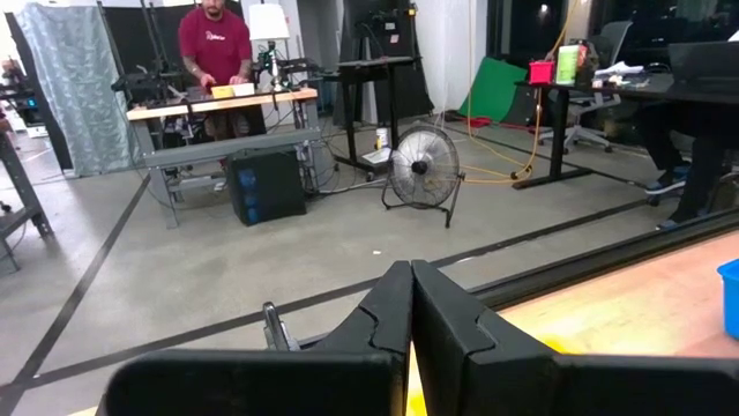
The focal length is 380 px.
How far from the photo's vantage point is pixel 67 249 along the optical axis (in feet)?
8.047

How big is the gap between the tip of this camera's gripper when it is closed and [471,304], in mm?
35

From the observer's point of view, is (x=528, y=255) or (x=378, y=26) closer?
(x=528, y=255)

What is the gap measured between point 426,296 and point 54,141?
487.9 cm

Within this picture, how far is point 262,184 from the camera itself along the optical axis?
246.7cm

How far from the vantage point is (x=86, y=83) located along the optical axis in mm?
3485

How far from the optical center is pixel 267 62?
2.718 m

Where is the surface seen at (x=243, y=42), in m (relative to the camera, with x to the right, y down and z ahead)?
(-0.899, -1.176, 2.572)

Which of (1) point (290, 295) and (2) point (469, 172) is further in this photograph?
(2) point (469, 172)

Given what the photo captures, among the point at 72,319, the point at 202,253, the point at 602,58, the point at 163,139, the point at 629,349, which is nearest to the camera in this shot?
the point at 629,349

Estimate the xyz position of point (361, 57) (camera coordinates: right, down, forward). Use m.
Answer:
(-0.090, -1.273, 3.066)

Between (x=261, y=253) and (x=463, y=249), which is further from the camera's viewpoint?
(x=261, y=253)

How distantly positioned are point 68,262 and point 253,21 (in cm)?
194.4

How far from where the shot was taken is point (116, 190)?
348.8 centimetres

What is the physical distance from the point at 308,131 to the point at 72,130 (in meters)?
2.626

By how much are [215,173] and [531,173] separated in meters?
2.473

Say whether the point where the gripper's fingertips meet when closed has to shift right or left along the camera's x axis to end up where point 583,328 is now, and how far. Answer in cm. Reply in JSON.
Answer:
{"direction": "right", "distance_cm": 17.2}

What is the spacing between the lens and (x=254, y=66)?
8.951ft

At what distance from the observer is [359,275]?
1889mm

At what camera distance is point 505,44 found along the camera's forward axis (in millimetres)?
4349

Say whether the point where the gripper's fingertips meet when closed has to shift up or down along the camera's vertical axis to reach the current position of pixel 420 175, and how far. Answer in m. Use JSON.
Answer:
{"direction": "up", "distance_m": 0.250}

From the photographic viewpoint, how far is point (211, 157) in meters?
2.417

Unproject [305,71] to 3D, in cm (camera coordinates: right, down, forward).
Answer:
(-50.9, -106.4, 281.3)

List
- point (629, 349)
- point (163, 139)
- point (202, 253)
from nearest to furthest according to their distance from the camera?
point (629, 349) < point (202, 253) < point (163, 139)

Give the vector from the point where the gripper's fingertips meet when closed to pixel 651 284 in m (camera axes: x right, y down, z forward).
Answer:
(0.266, 0.053, 0.256)

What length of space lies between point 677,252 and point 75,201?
412.9 cm

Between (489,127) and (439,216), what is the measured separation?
2492mm
